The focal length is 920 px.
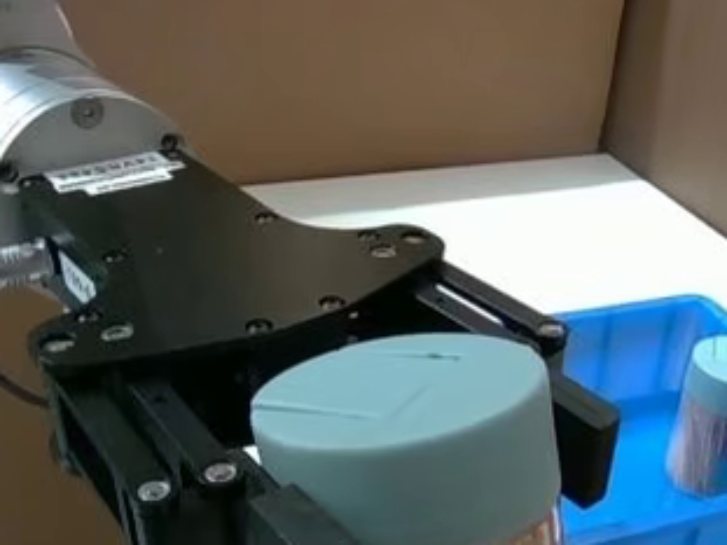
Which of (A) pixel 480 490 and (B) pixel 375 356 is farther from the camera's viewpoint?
(B) pixel 375 356

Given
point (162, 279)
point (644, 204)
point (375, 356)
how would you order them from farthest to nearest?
point (644, 204)
point (162, 279)
point (375, 356)

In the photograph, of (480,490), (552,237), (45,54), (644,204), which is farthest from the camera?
(644,204)

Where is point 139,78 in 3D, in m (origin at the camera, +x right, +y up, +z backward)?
(-0.176, 0.152, -0.767)

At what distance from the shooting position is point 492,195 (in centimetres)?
84.6

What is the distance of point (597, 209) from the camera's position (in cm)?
83.3

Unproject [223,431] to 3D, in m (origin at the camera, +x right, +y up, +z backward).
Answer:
(-0.026, -0.030, -0.172)

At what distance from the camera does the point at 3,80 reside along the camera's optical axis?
0.248 metres

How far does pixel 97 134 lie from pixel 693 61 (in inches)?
27.27

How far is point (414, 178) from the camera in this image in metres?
0.869

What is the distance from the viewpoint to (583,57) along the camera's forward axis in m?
0.891

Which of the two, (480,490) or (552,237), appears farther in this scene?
(552,237)

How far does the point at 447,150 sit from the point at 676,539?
550 millimetres

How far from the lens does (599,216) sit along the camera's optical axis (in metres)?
0.824

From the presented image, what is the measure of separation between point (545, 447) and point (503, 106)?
779 mm

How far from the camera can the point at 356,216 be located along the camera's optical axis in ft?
2.614

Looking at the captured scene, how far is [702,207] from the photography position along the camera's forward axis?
824 millimetres

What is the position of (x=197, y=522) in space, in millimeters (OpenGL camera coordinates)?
(-25, -38, -137)

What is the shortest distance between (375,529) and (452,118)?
77.2 cm

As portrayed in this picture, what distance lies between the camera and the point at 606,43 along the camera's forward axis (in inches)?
35.17

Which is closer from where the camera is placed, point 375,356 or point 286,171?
point 375,356

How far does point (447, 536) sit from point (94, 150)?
151 mm

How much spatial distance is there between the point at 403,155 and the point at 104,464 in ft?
2.433
